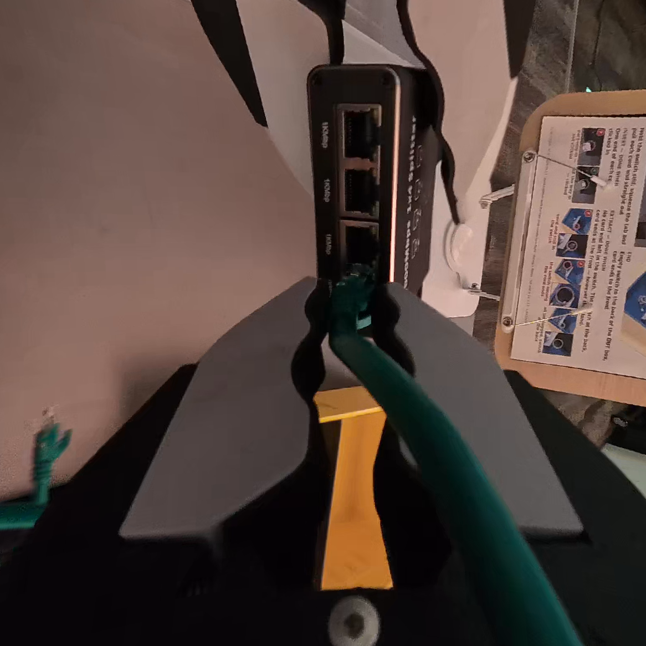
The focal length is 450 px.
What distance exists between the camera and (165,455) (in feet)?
0.257

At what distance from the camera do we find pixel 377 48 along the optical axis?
37.8 cm

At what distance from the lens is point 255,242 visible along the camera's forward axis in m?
0.430

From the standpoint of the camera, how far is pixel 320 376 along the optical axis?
107 mm

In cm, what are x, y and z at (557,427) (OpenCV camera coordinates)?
(4.3, 1.9, 7.7)

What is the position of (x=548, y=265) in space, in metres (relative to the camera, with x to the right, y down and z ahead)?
(0.265, -0.067, 0.497)

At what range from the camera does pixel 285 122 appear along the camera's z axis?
152 millimetres

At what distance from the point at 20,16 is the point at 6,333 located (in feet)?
0.656

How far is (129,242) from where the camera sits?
35.6 cm

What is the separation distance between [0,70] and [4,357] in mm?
181

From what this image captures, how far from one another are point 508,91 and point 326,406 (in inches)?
13.17

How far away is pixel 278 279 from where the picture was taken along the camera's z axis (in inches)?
17.88

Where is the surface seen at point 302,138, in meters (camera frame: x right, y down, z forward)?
(-0.006, -0.064, 0.155)

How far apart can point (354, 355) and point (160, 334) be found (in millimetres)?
319

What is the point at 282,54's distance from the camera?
0.138m

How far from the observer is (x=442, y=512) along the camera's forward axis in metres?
0.063
